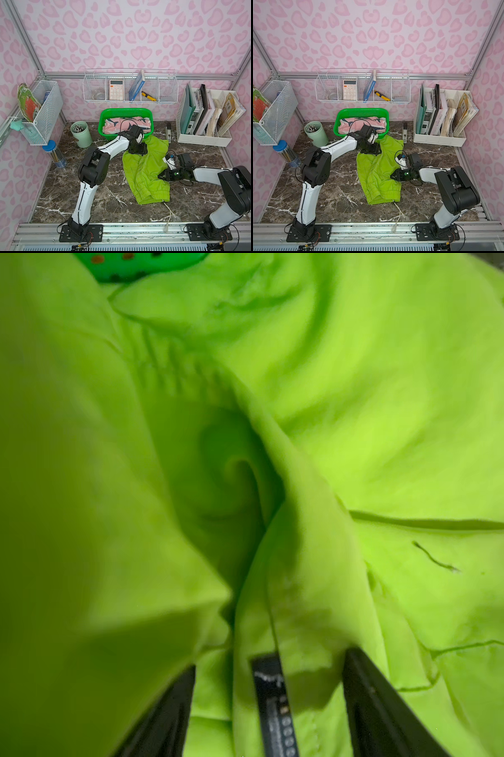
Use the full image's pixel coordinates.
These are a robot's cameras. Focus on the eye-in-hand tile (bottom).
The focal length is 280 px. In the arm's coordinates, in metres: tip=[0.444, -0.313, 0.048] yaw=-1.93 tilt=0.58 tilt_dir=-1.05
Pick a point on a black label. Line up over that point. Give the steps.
Black label: at (270, 702)
Going straight down, the gripper lands at: (271, 663)
Offset right in the image ≈ -0.002 m
Offset up in the image ≈ -0.009 m
Image right, in the arm's axes = (cos(yaw), sin(yaw)) = (cos(-1.93), sin(-1.93)) = (-0.352, -0.936)
Image up, in the arm's axes = (-sin(yaw), cos(yaw)) = (0.936, -0.352)
Move = offset right · image right + offset up · image up = -0.002 · (-0.352, -0.936) + (-0.009) · (0.936, -0.352) = (-0.008, 0.005) m
New position = tip + move = (0.444, -0.313) + (-0.008, 0.005) = (0.436, -0.308) m
Length of the move = √((-0.008)² + 0.005²) = 0.009 m
Already lined up (within 0.02 m)? 0.009 < 0.02, so yes
